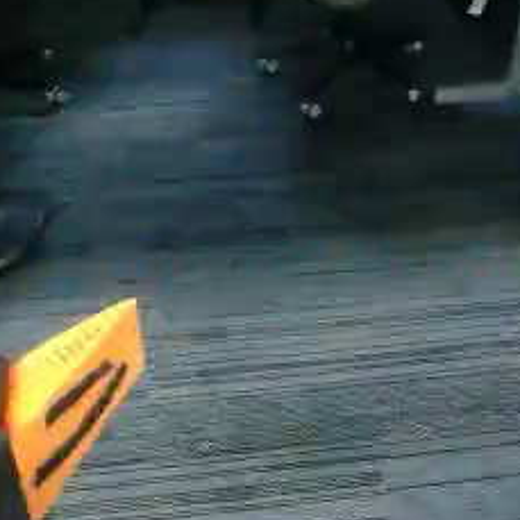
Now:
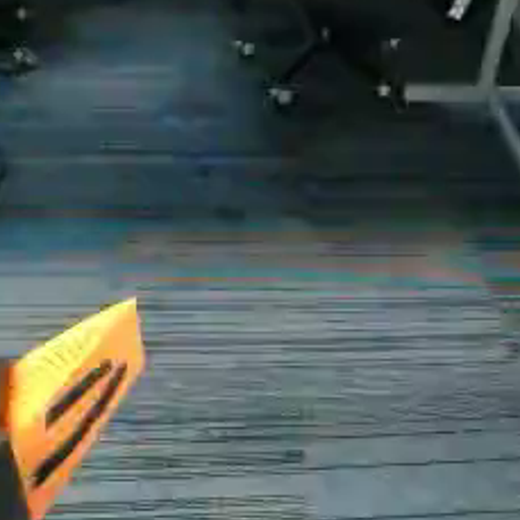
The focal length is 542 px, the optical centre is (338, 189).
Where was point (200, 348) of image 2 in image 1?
[264, 373]
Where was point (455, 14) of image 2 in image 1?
[474, 11]
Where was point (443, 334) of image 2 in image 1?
[508, 340]
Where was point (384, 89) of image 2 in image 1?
[414, 94]
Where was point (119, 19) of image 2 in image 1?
[142, 49]
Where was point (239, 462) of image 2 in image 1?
[317, 488]
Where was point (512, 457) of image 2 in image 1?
out of view
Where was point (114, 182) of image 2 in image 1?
[158, 213]
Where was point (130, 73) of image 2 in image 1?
[160, 102]
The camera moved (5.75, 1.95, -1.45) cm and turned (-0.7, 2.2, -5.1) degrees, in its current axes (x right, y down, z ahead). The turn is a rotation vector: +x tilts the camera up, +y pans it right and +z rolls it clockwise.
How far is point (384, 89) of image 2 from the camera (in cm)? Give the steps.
In image 1: (414, 94)
Lens distortion: small
With the camera's turn undone = (414, 94) rotated by (0.7, -2.2, 5.1) degrees = (401, 94)
Disparity in x = 401 - 384 = 17 px
Pixels from centre = 401 - 338 = 63 px
Depth = (focal length × move right - pixels from centre × move ahead) / disparity = (542 × 5.75 - 63 × (-1.45)) / 17 = (3116.5 - (-91.35)) / 17 = 3207.85 / 17 = 188.7 cm
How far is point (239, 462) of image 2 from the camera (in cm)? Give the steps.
In image 1: (317, 488)
Lens distortion: small
With the camera's turn undone = (317, 488) rotated by (0.7, -2.2, 5.1) degrees = (270, 476)
Disparity in x = 270 - 239 = 31 px
Pixels from centre = 270 - 338 = -68 px
Depth = (focal length × move right - pixels from centre × move ahead) / disparity = (542 × 5.75 - (-68) × (-1.45)) / 31 = (3116.5 - 98.6) / 31 = 3017.9 / 31 = 97.4 cm
